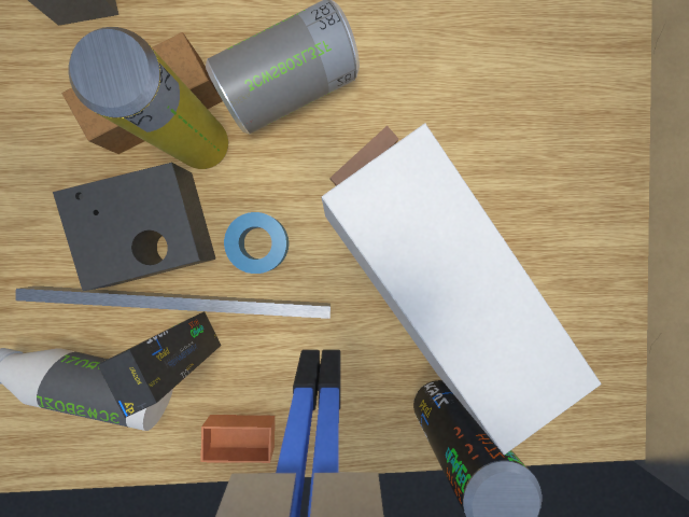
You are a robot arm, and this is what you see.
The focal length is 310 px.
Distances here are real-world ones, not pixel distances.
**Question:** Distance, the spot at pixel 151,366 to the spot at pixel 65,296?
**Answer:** 16 centimetres

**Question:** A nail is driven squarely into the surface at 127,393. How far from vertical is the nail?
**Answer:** 0 deg

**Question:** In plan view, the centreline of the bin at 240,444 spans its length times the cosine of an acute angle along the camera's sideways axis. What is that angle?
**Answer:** 2 deg

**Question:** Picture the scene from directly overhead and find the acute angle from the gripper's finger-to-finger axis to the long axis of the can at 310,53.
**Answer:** 28 deg

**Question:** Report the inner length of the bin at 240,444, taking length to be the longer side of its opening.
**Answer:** 6 centimetres

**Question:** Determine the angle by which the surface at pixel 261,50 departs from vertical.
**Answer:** 81 deg

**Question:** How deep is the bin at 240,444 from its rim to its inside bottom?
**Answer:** 2 centimetres

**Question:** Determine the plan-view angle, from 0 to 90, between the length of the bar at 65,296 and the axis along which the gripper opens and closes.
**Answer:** 4 deg

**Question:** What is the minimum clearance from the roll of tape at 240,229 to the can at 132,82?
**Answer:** 6 centimetres

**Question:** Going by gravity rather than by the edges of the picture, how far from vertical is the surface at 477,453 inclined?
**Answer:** 0 deg

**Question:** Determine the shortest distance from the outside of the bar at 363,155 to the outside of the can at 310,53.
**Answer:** 5 centimetres

